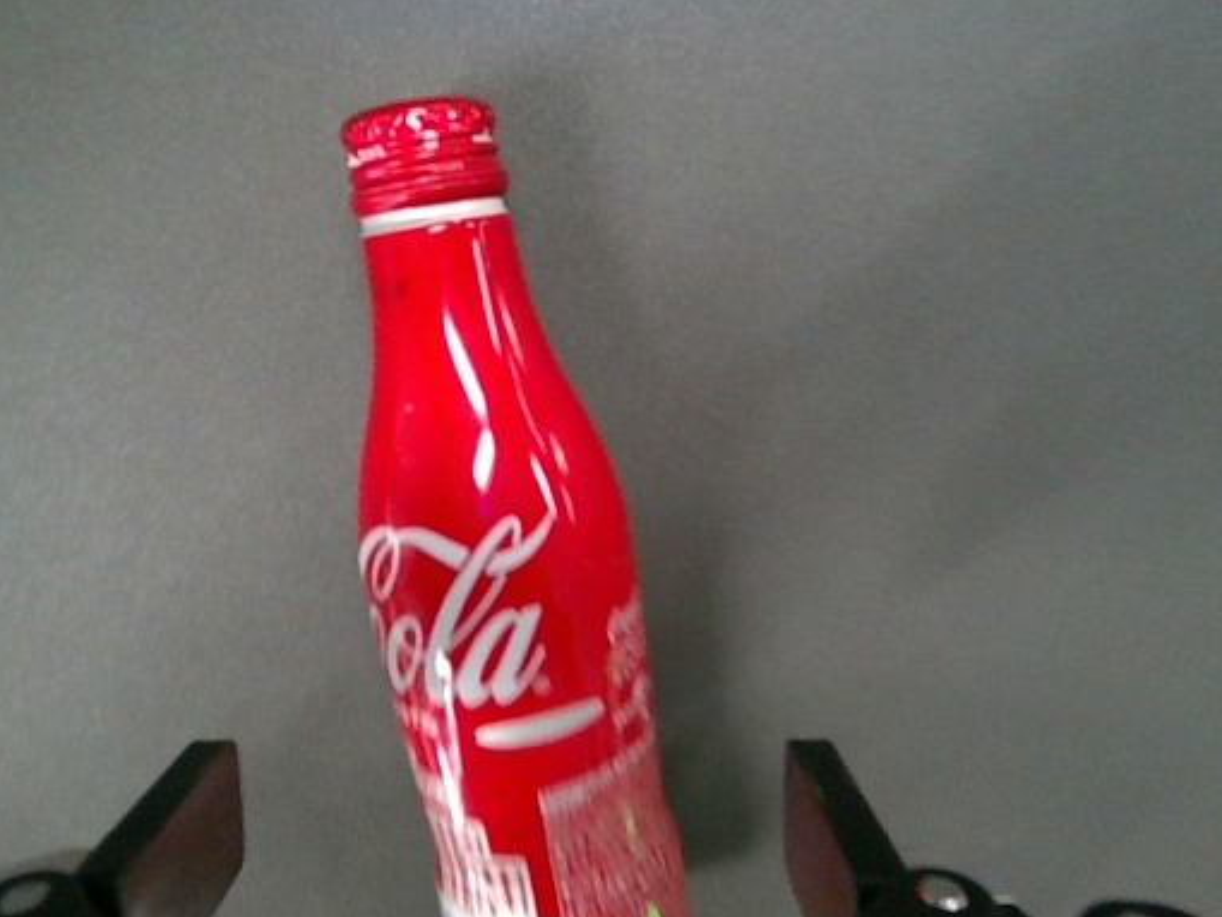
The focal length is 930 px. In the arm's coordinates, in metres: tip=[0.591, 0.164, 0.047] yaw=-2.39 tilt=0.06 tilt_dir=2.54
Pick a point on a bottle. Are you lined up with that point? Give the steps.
Bottle: at (493, 529)
Spot straight below the gripper: (502, 758)
Error right in the picture ≈ 0.001 m
Error up in the picture ≈ 0.041 m
Picture right, in the arm's axes = (cos(yaw), sin(yaw)) = (cos(-2.39), sin(-2.39)) = (-0.731, -0.683)
Picture up, in the arm's axes = (-sin(yaw), cos(yaw)) = (0.683, -0.731)
Move = error right × picture right + error up × picture up = 0.001 × (-0.731, -0.683) + 0.041 × (0.683, -0.731) = (0.027, -0.031) m
Goal = tip + move = (0.591, 0.164) + (0.027, -0.031) = (0.618, 0.133) m
Distance to move = √(0.027² + (-0.031)²) = 0.041 m
Lined up (within 0.02 m)? 0.041 ≥ 0.02, so no
